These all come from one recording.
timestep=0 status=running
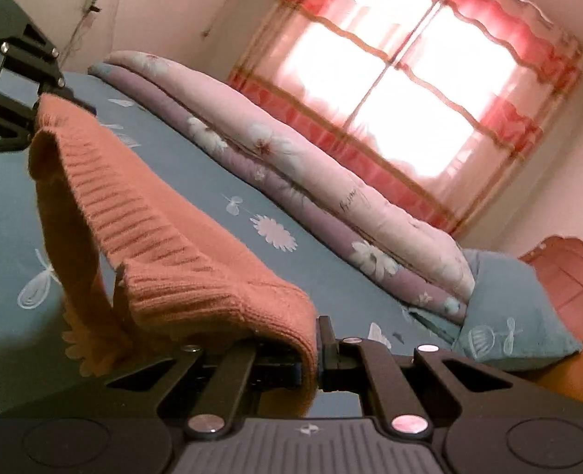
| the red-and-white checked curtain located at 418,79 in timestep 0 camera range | 2.17 m |
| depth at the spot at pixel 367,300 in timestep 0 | 0.93 m |
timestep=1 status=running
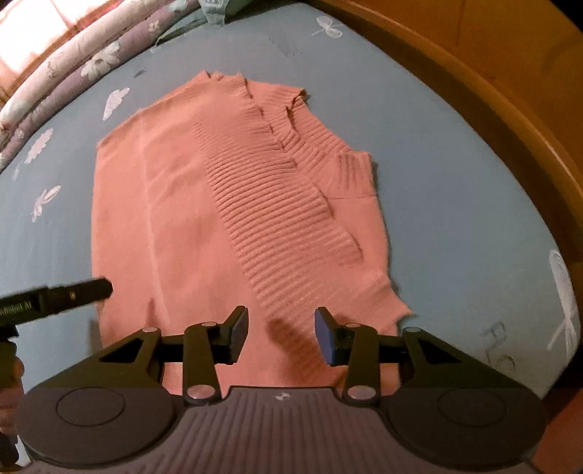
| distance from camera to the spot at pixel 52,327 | 0.27 m |
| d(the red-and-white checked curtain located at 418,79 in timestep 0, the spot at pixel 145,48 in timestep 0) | 1.91 m |
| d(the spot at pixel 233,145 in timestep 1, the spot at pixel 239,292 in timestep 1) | 0.16 m |
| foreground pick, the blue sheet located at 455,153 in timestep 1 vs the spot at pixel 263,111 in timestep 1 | the blue sheet located at 455,153 in timestep 1 |
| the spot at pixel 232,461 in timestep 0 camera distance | 0.05 m |
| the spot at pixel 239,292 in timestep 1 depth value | 0.21 m |
